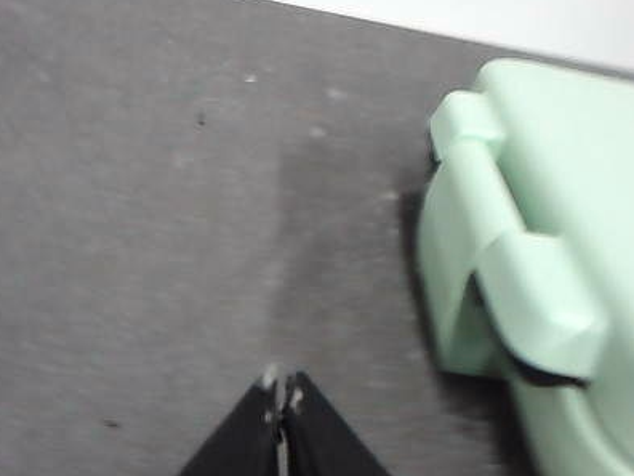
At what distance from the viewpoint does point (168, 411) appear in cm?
26.2

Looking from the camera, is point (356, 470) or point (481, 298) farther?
point (481, 298)

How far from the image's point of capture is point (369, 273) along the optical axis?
360mm

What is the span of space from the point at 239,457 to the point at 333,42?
0.570 m

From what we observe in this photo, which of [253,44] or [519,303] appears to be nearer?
[519,303]

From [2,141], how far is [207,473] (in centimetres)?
33.8

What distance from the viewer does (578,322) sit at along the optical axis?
230 millimetres

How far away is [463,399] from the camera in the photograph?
0.995 feet

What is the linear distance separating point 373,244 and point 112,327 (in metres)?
0.148

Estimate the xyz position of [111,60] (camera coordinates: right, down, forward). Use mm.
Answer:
(-142, -123, 493)

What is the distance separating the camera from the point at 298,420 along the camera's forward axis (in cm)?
10.2

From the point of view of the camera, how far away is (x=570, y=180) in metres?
0.293

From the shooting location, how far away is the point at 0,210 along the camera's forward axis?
0.331m

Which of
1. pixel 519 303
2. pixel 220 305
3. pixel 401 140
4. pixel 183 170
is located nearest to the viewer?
pixel 519 303

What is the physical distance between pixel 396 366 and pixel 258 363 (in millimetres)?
60

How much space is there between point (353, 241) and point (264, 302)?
0.075m

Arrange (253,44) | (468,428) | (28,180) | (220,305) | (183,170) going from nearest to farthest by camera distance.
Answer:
(468,428) → (220,305) → (28,180) → (183,170) → (253,44)

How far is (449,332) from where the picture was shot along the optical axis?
302 mm

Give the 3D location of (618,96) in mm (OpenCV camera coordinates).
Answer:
(155, -73, 383)

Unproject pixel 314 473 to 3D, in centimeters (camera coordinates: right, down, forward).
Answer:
(0.0, 2.8, 8.8)

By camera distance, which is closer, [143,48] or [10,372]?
[10,372]

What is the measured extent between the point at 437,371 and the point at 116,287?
0.465ft

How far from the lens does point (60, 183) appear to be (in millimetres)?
360
